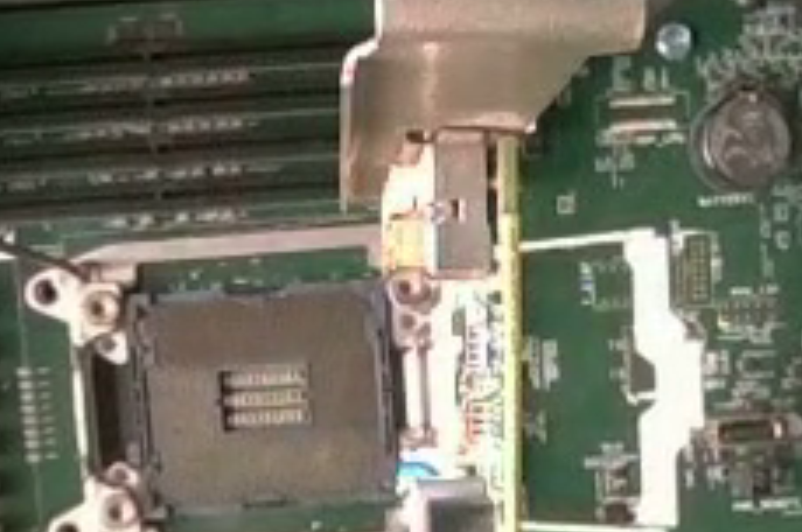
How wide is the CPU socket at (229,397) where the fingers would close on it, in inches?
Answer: 2.3 inches
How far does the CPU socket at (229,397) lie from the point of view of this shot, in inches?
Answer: 12.4 inches
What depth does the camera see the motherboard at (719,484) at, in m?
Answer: 0.322 meters
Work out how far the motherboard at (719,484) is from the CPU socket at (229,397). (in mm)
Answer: 116 millimeters
